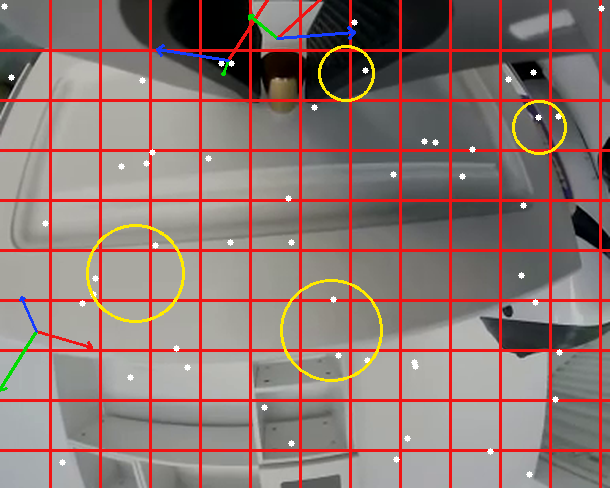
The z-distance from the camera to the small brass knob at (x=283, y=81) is 8.8 centimeters.
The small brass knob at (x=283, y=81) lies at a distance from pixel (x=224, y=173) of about 4.8 centimeters.
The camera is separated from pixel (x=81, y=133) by 8.2 centimeters.
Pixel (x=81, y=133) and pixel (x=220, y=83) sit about 8.1 centimeters from each other.
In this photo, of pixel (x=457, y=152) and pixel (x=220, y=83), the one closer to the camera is pixel (x=220, y=83).
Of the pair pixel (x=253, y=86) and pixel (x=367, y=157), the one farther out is pixel (x=367, y=157).
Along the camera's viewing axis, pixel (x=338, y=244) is 10.5 centimeters out.
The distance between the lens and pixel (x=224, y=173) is 10.1 centimeters.
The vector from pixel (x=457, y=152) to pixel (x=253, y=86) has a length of 11.2 centimeters.
